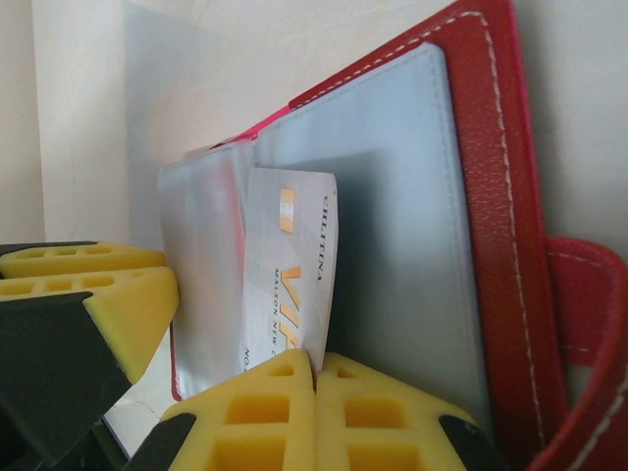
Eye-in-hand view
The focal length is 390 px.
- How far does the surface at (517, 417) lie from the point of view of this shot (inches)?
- Its depth is about 2.6 inches.
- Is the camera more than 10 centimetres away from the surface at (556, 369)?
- No
